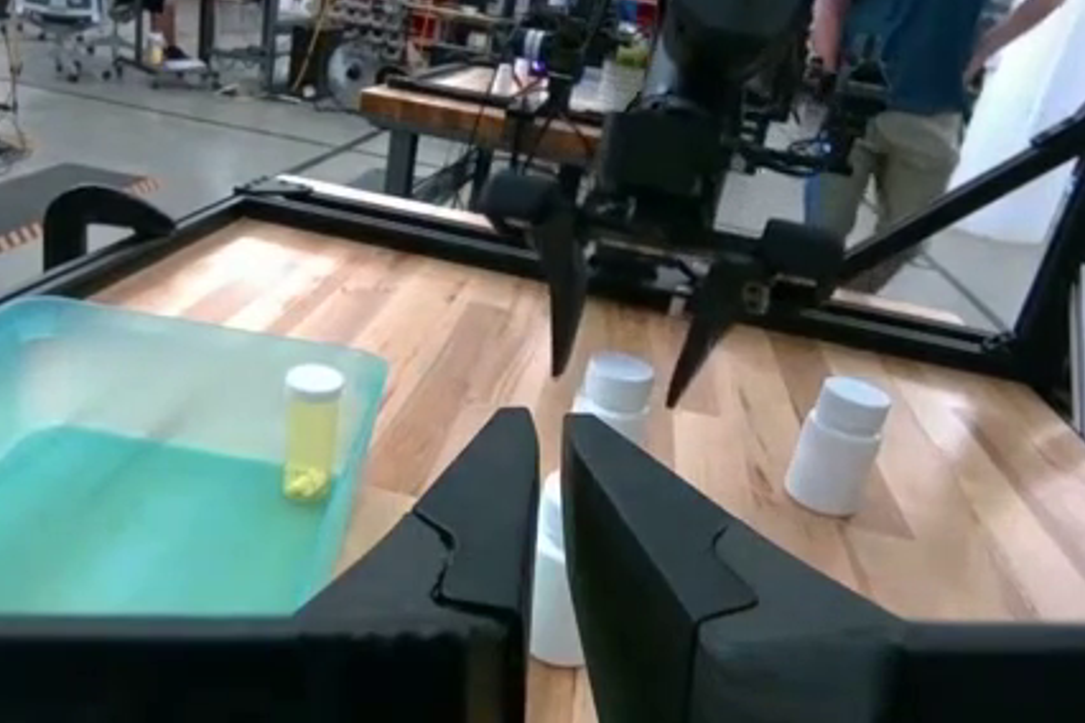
Suppose a robot drags the white bottle at (x=839, y=444) a little to the left. Relative to the image, is that toward the centre or away from the centre? toward the centre
Turning the camera which way, left or right, would fail to move the small yellowish bottle at (x=312, y=380) toward the centre of the frame? right
Moving the white bottle at (x=839, y=444) which way, left or right, would make it less off-centre in the picture? left
